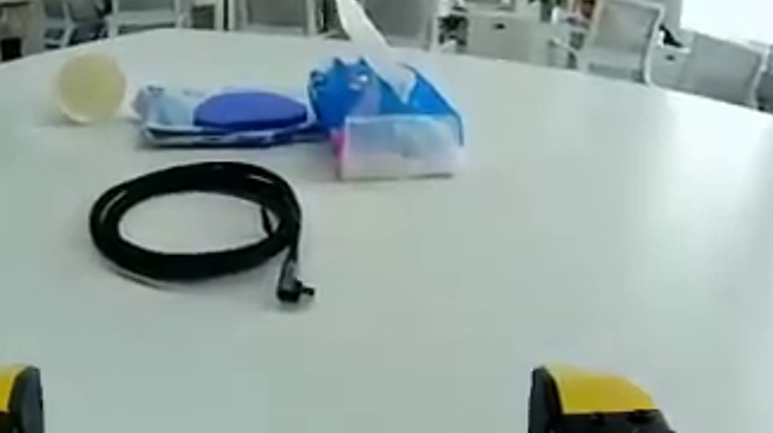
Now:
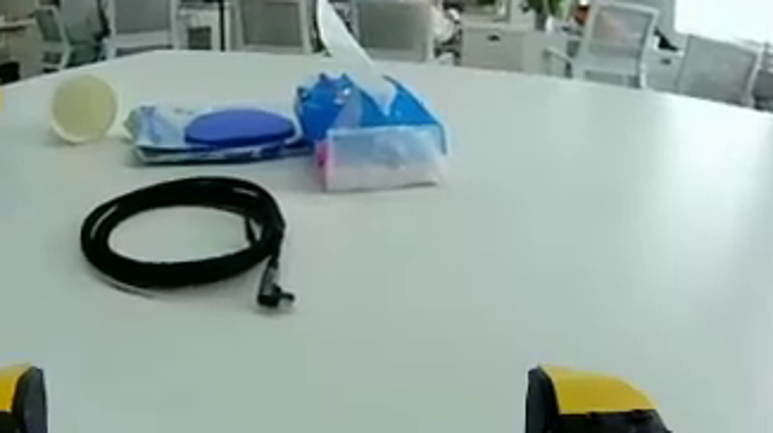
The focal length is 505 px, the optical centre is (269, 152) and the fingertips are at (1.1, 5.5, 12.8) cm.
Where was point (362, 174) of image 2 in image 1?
[378, 163]
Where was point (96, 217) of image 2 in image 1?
[105, 202]
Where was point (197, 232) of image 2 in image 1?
[212, 221]
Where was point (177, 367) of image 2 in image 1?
[192, 364]
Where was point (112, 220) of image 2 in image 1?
[122, 205]
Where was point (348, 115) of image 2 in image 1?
[366, 102]
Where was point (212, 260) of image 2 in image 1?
[228, 251]
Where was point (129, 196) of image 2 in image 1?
[140, 180]
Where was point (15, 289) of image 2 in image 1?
[20, 277]
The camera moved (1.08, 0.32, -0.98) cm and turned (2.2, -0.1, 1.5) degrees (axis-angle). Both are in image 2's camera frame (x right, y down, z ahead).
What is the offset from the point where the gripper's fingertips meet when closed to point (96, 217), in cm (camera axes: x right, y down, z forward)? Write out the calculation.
Same point in image 1: (105, 202)
Lens distortion: too large to triangulate
Estimated depth ≈ 31.6 cm
Right of the camera ≈ -11.4 cm
Down from the camera ≈ 4.3 cm
From the fingertips = (right, down, depth) - fingertips = (-11.4, 4.3, 31.6) - (1.1, 5.5, 12.8) = (-12.5, -1.2, 18.8) cm
Between the fingers? no
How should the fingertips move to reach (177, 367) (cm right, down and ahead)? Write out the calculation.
Same point in image 1: (192, 364)
Lens distortion: too large to triangulate
Estimated depth ≈ 19.9 cm
Right of the camera ≈ -3.9 cm
Down from the camera ≈ 9.2 cm
From the fingertips = (right, down, depth) - fingertips = (-3.9, 9.2, 19.9) - (1.1, 5.5, 12.8) = (-5.0, 3.7, 7.1) cm
Between the fingers? no
